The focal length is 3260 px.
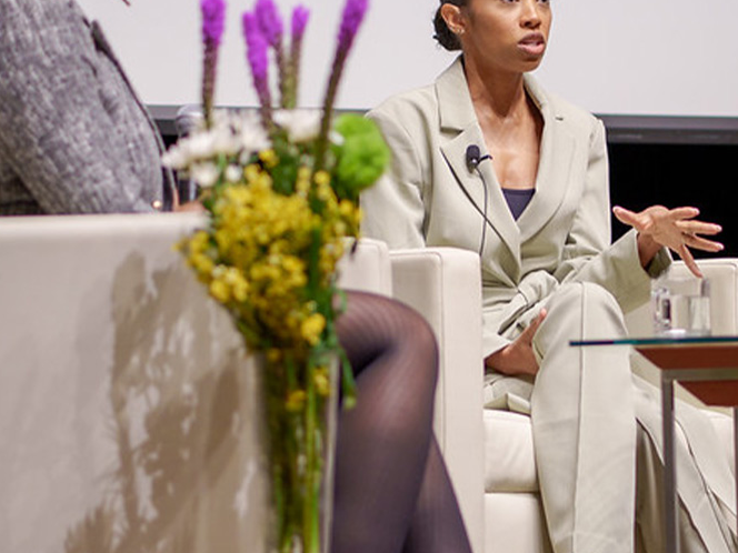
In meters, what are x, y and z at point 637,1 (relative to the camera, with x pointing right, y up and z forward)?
(0.63, 0.65, 7.66)

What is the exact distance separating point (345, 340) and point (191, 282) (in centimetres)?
18

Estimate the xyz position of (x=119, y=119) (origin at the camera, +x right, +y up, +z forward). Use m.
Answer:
(-0.30, 0.19, 3.88)

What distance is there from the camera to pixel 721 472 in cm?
536

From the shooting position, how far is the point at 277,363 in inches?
117

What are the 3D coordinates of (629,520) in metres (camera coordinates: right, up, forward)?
(0.41, -0.38, 5.07)

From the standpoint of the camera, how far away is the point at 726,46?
7719 mm

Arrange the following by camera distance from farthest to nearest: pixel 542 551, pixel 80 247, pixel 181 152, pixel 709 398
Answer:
pixel 542 551, pixel 709 398, pixel 80 247, pixel 181 152

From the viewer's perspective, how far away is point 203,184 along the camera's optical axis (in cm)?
302

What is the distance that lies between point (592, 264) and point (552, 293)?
5.8 inches

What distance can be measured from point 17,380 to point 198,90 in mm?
3574

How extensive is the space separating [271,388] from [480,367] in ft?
6.56

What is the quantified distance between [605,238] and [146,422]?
9.28 ft

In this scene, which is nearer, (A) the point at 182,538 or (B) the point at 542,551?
(A) the point at 182,538

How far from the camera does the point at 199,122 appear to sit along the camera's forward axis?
3463 mm

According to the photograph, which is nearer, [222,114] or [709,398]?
[222,114]

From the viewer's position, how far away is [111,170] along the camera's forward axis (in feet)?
12.4

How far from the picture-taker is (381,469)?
11.3ft

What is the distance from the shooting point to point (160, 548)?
140 inches

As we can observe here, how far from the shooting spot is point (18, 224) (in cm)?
364

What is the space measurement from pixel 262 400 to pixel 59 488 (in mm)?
662

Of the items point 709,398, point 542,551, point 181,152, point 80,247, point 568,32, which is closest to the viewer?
point 181,152

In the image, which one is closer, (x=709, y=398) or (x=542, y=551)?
(x=709, y=398)
